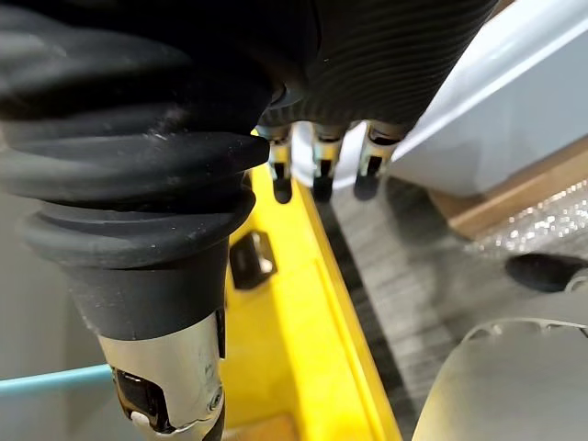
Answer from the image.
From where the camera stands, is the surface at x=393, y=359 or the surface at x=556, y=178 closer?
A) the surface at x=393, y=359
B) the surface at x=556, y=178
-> B
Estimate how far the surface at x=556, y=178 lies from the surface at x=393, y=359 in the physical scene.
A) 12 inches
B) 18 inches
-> B
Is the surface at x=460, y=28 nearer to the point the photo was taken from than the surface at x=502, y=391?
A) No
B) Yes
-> B
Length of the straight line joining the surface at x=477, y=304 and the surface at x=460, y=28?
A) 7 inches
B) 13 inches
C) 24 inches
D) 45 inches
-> C
